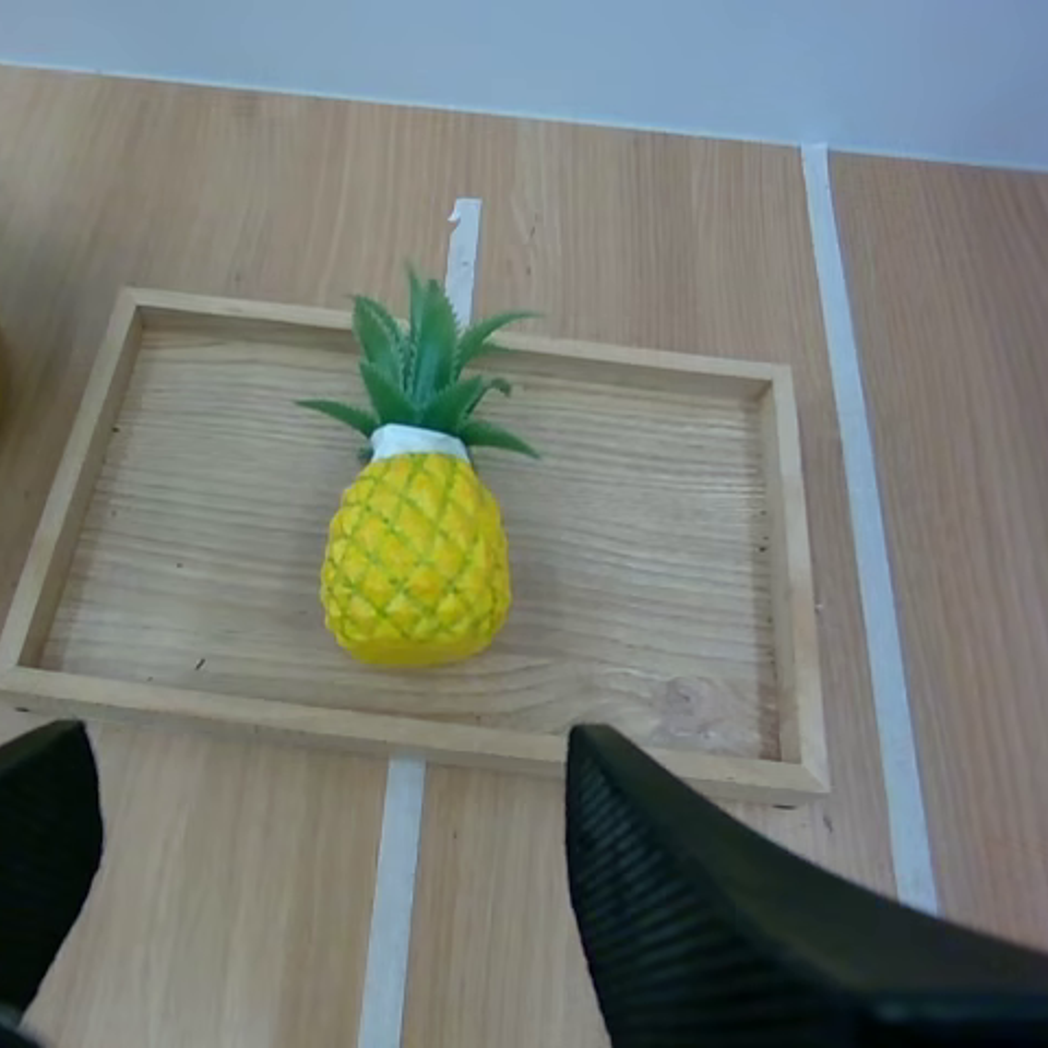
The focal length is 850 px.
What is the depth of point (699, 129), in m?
0.410
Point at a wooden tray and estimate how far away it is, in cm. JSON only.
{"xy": [167, 601], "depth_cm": 29.2}
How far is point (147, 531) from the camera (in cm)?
30.3
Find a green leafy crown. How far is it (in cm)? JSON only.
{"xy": [413, 365], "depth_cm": 27.7}
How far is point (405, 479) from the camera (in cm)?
25.4
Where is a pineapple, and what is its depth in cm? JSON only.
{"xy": [413, 577], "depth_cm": 23.8}
